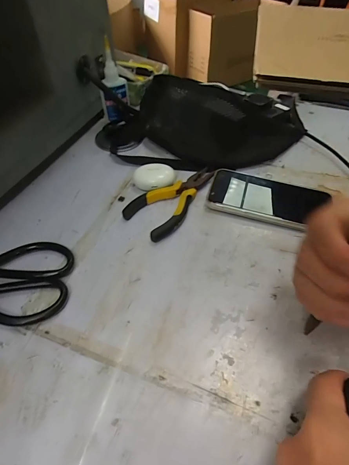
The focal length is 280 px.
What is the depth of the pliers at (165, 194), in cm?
38.6
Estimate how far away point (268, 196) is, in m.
0.377
